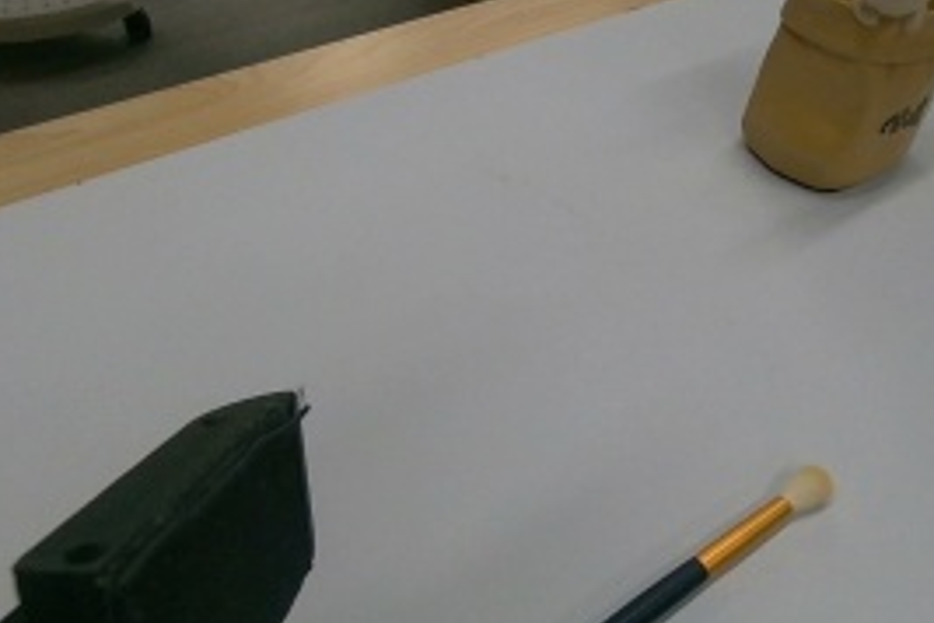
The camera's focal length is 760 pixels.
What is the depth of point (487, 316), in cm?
28.0
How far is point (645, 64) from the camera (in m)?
0.410
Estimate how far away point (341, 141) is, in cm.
35.0
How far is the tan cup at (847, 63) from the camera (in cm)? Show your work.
Actual span ≈ 7.0 cm
Edge pixels: (779, 36), (931, 97)
Span in pixels = √((931 − 779)² + (97 − 36)²) = 164 px
Distance from the camera = focal length × actual span / span in pixels = 760 × 7.0 / 164 = 32.4 cm
